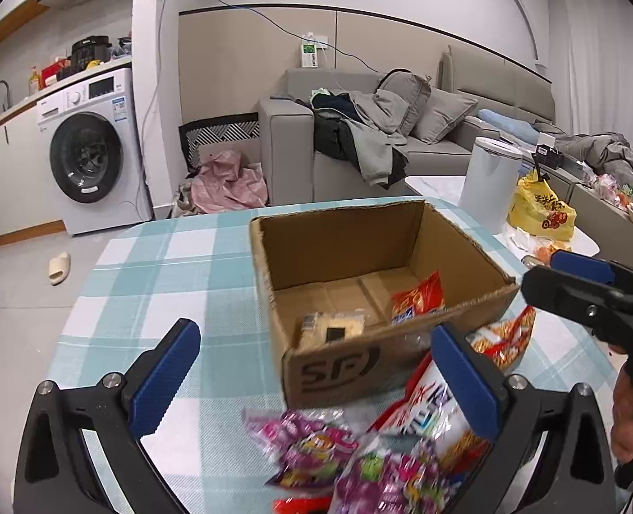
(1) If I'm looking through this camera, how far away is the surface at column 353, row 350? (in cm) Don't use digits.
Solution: seventeen centimetres
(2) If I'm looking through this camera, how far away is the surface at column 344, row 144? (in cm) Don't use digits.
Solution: one hundred thirty-two centimetres
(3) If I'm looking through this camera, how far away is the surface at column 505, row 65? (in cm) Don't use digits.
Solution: one hundred ninety-six centimetres
